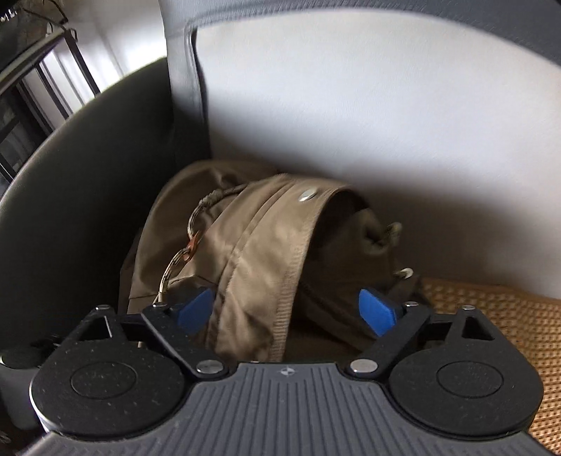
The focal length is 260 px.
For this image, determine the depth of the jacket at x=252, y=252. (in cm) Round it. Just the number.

18

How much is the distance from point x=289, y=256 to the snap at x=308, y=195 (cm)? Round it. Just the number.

4

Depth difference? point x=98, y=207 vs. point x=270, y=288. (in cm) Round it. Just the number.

13

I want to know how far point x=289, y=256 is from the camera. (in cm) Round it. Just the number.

16

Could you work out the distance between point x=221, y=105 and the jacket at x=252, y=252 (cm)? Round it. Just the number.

23

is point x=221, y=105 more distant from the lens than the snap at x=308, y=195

Yep.

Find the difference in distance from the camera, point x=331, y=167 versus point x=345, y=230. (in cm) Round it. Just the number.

12

